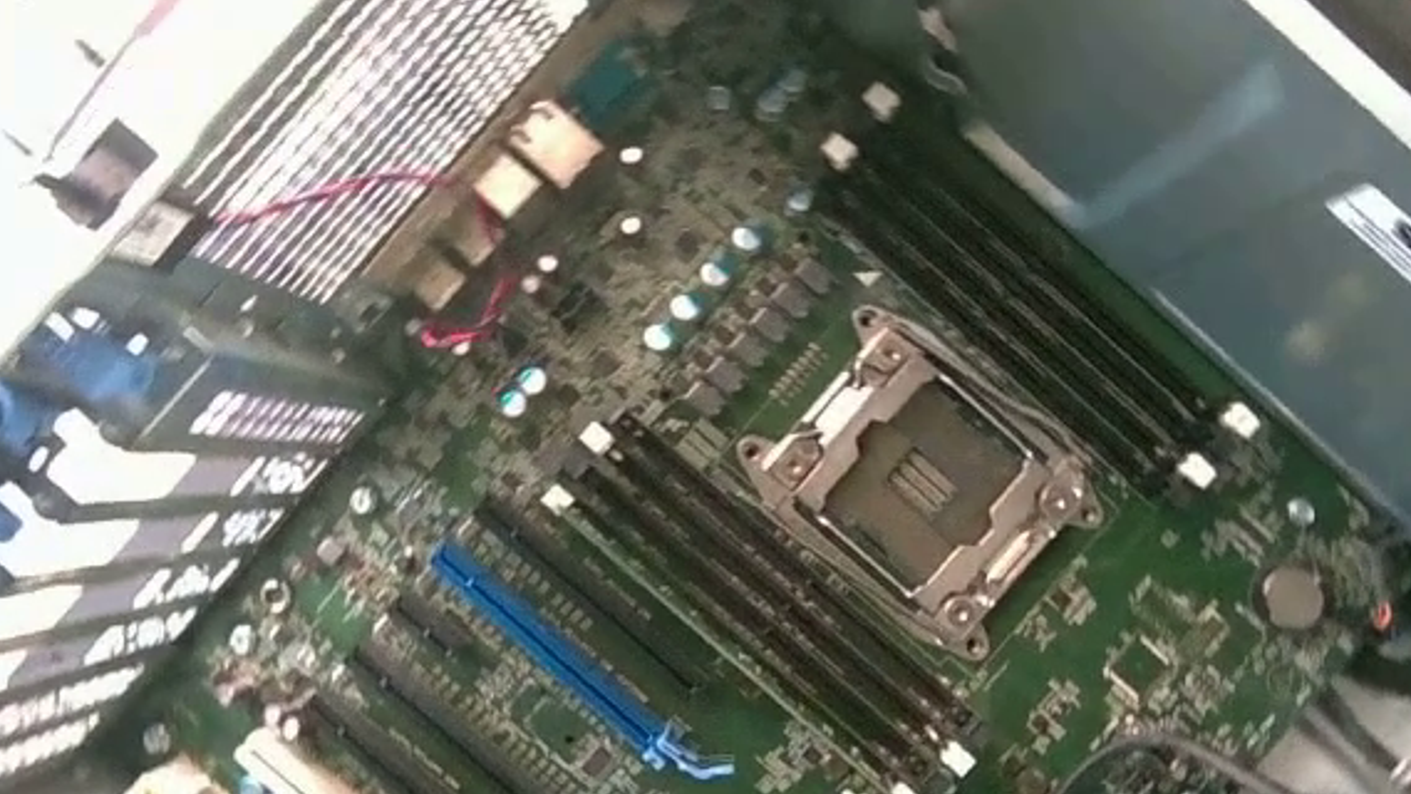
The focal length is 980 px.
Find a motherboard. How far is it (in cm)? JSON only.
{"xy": [814, 490], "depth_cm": 30.5}
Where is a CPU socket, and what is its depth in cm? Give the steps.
Location: (921, 485)
Endpoints: (825, 395), (1028, 565)
Size in pixels = √((1028 − 825)² + (565 − 395)²) = 265 px
Real size ≈ 8.4 cm
Distance = focal length × real size / size in pixels = 980 × 8.4 / 265 = 31.1 cm
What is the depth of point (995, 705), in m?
0.315
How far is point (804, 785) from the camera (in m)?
0.314
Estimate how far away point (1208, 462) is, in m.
0.301
